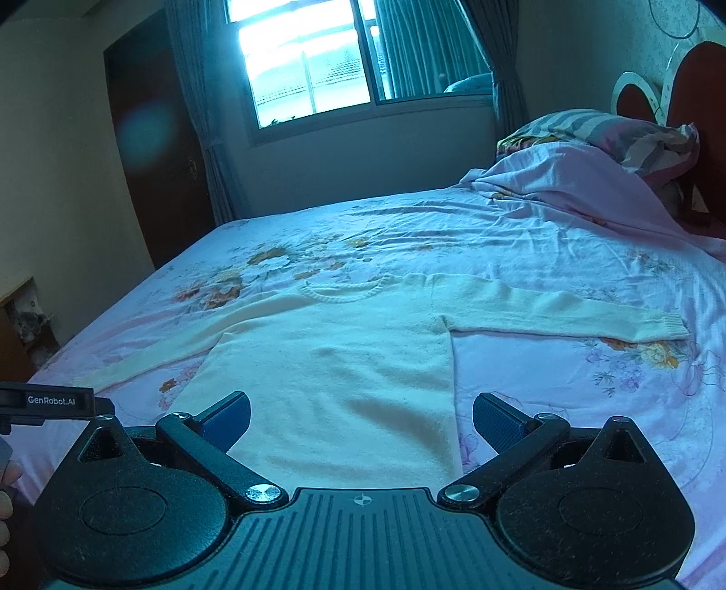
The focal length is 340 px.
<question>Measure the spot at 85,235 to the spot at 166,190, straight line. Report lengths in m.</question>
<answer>Around 0.75 meters, point to point.</answer>
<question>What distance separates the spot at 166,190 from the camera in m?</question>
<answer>Maybe 2.20 meters.</answer>
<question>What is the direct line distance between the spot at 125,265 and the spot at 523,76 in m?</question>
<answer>About 3.19 meters apart.</answer>
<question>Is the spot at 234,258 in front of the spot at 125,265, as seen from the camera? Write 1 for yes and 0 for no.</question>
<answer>1</answer>
